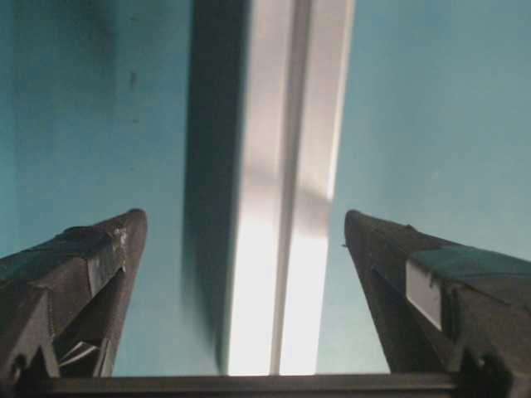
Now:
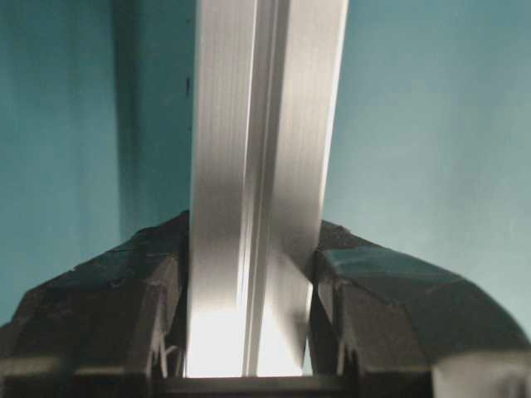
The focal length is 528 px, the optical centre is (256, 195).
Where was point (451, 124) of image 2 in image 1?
[376, 99]
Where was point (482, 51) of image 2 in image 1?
[400, 30]
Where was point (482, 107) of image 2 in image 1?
[404, 83]
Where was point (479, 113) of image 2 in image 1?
[402, 88]
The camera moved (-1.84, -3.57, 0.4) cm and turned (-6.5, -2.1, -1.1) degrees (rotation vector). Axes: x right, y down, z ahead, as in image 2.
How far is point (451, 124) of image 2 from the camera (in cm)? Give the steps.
In image 1: (376, 99)
Lens distortion: small
With the camera's turn undone = (376, 99) rotated by (6.5, 2.1, 1.1) degrees = (403, 37)
Disparity in y = 37 − 124 = -87 px
Pixels from centre = 37 − 195 = -158 px
Depth = (focal length × move down − pixels from centre × move ahead) / disparity = (528 × (-3.57) − (-158) × 0.4) / (-87) = (-1884.96 − (-63.2)) / (-87) = -1821.76 / (-87) = 20.9 cm
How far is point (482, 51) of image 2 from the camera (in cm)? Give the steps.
In image 1: (400, 30)
Lens distortion: small
With the camera's turn undone = (400, 30) rotated by (6.5, 2.1, 1.1) degrees = (432, -38)
Disparity in y = -38 − 51 = -89 px
Pixels from centre = -38 − 195 = -233 px
Depth = (focal length × move down − pixels from centre × move ahead) / disparity = (528 × (-3.57) − (-233) × 0.4) / (-89) = (-1884.96 − (-93.2)) / (-89) = -1791.76 / (-89) = 20.1 cm
